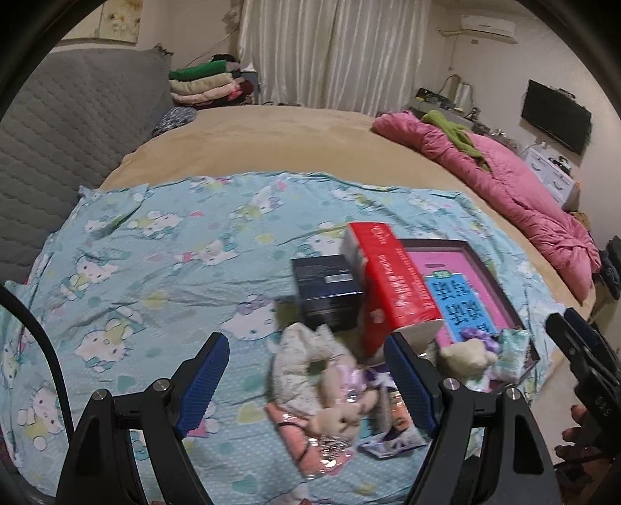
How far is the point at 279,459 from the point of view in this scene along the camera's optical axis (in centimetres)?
18.1

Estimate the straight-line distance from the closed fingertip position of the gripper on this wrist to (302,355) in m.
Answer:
0.112

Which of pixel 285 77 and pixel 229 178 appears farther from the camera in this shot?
pixel 285 77

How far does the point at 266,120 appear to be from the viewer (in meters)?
1.020

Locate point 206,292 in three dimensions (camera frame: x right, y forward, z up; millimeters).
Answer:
(-144, 316, -29)

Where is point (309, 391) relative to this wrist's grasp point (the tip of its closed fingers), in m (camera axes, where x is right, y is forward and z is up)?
(0.001, 0.092, -0.087)

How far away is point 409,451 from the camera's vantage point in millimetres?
191

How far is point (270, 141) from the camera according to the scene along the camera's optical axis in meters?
0.774

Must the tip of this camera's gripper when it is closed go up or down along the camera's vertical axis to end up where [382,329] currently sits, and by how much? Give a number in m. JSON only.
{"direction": "down", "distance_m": 0.026}

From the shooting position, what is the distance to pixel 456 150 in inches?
31.88

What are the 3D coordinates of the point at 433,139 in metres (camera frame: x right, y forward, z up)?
(0.569, 0.854, 0.603)

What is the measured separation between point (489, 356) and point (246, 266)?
0.367 metres

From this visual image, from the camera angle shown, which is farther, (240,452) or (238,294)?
(238,294)

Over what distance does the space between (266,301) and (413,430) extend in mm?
247

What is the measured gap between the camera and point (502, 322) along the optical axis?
32.7 cm

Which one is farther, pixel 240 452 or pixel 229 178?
pixel 229 178

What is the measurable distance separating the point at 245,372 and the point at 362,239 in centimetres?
21.9

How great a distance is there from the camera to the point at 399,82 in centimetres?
219.2

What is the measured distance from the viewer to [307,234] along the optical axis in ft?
1.430

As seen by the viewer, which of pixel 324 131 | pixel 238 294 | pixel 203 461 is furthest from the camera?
pixel 324 131

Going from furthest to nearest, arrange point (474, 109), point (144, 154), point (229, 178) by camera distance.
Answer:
point (474, 109) > point (144, 154) > point (229, 178)

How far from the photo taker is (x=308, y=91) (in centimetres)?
213.9

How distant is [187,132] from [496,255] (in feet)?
4.042

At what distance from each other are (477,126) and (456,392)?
3.089m

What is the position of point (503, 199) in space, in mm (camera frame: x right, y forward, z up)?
(726, 637, 270)

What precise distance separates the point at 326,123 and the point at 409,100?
2376 millimetres

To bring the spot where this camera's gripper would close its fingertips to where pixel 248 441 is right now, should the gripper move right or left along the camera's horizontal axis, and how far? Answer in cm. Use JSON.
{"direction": "left", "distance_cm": 6.1}
